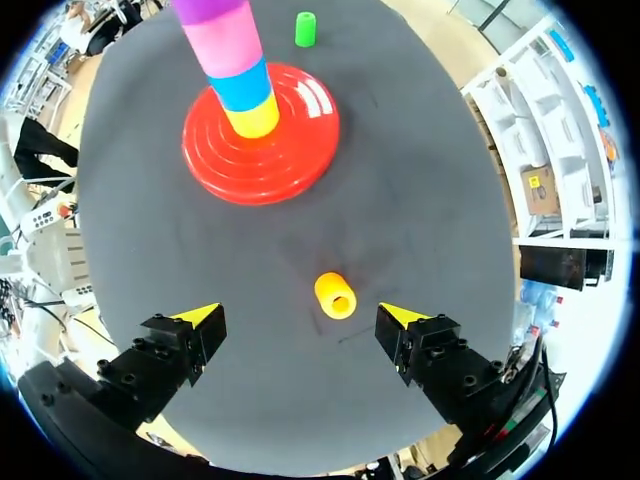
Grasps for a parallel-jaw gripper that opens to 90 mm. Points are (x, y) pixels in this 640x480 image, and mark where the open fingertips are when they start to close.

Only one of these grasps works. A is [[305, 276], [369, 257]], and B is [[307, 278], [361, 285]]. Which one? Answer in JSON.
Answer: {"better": "B", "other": "slips"}

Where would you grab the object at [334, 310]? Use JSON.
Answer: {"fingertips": [[309, 303], [357, 279]]}

